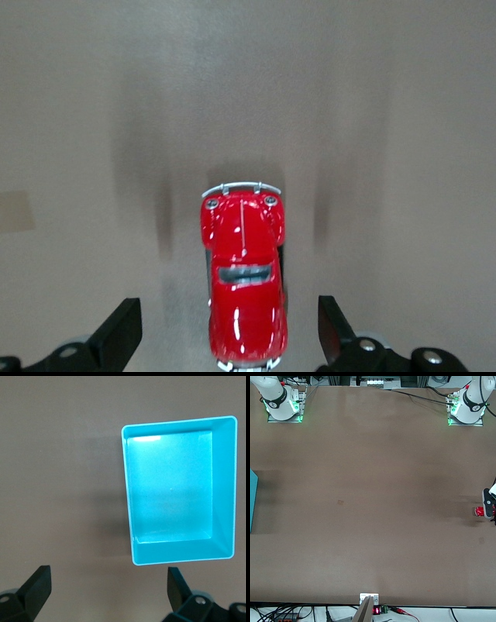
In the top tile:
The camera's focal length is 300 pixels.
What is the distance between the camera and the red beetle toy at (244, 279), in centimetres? It's roughly 15 centimetres from the lens.
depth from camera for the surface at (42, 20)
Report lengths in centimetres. Its depth is about 15 centimetres.
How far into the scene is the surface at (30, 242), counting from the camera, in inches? It's roughly 7 inches from the lens.
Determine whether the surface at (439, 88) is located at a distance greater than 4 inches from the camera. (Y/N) Y
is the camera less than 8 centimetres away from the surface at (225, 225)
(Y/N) N
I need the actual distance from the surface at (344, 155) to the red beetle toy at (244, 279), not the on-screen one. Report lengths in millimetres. Around 88 millimetres, point to point.
